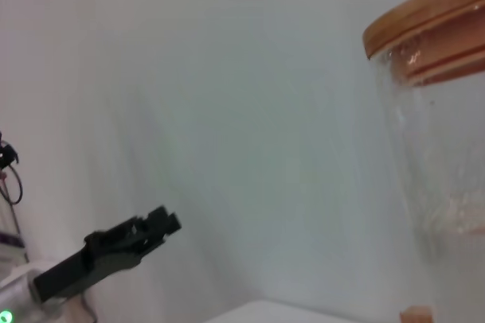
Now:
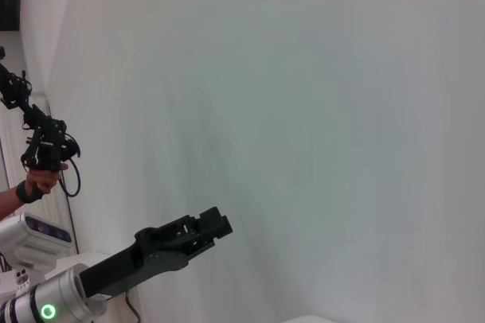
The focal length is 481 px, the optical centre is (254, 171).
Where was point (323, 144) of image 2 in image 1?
[258, 140]
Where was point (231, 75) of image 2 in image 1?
[168, 77]
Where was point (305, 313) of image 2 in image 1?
[254, 298]
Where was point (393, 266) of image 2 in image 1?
[327, 247]
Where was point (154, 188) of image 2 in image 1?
[100, 191]
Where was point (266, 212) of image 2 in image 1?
[211, 207]
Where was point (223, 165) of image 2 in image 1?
[167, 165]
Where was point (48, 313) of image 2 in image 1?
[4, 320]
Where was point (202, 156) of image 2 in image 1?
[146, 157]
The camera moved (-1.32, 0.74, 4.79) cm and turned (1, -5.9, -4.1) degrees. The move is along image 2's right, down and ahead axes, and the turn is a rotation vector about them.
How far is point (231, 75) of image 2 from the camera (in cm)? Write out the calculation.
Same point in image 1: (168, 77)
Lens distortion: small
Without the rotation = (168, 77) rotated by (-1, 5.9, 4.1) degrees = (225, 83)
Parallax in y = 83 − 75 = 8 px, too small to triangulate
Depth by eye ≈ 87.7 cm
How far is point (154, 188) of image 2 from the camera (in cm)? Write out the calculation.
Same point in image 1: (100, 191)
Lens distortion: small
Without the rotation = (100, 191) rotated by (-1, 5.9, 4.1) degrees = (152, 190)
Parallax in x = 152 − 154 = -2 px, too small to triangulate
Depth by eye ≈ 128.4 cm
